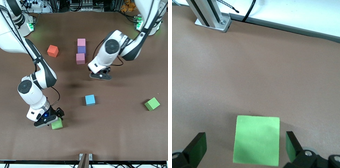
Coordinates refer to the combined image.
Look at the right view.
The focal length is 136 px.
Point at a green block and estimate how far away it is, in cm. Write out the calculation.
Location: (256, 144)
Edge pixels: (235, 138), (279, 142)
Size in pixels = √((279 − 235)² + (142 − 138)²) = 44 px
True size ≈ 5.7 cm
Distance from the camera = focal length × true size ÷ size in pixels = 136 × 5.7 ÷ 44 = 17.6 cm
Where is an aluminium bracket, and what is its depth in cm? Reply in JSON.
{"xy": [211, 17], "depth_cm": 28.6}
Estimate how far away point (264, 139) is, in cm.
17.0
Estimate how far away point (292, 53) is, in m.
0.278
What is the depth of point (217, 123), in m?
0.251
